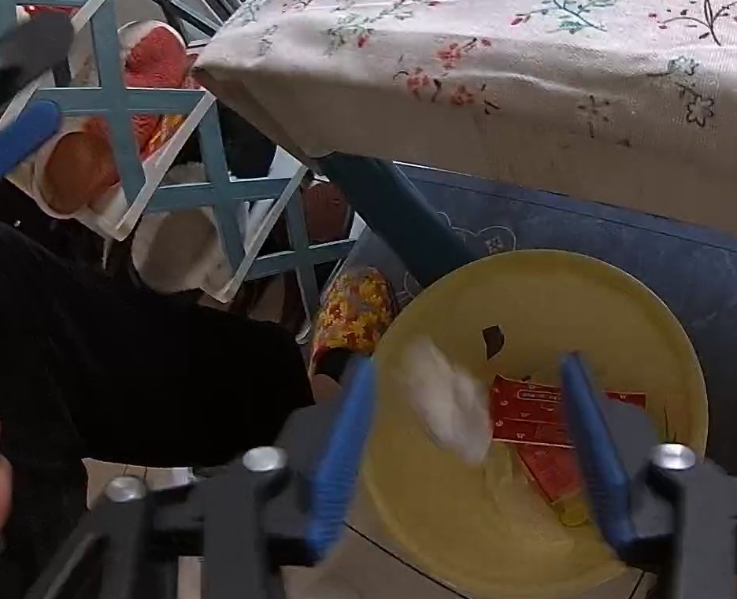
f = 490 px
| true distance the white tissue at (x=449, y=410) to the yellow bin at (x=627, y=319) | 16.9 cm |
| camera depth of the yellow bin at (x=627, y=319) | 27.3 cm |
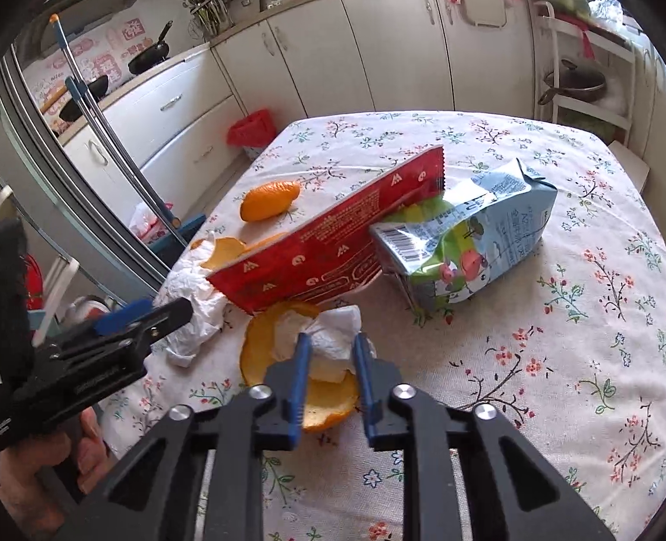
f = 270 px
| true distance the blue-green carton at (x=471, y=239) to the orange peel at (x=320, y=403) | 11.2 cm |
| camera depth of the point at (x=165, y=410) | 15.0 cm |
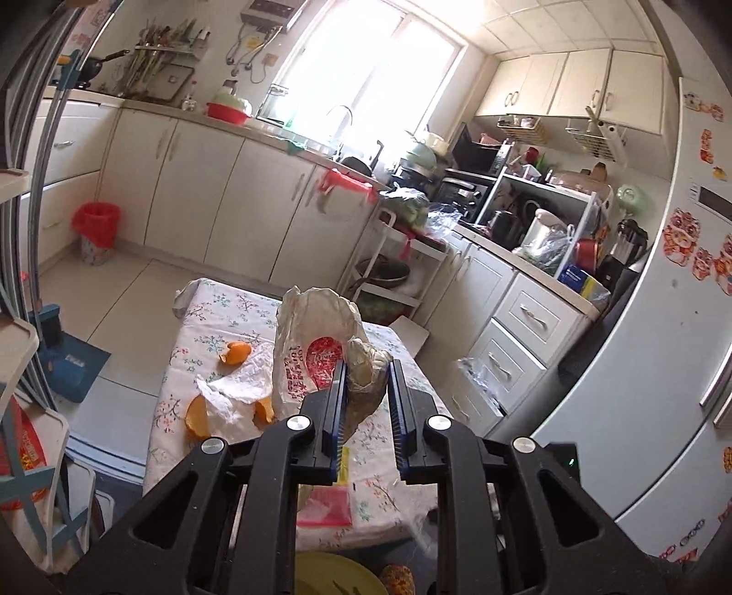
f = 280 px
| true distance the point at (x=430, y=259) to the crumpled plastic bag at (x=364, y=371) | 143.2 cm |
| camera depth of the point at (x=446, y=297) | 132.9 cm |
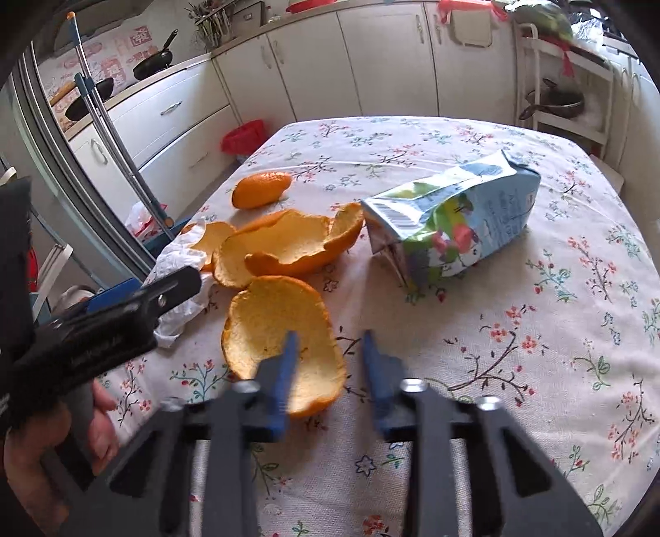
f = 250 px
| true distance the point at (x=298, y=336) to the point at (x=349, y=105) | 125.4 cm |
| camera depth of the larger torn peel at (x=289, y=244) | 15.9 cm |
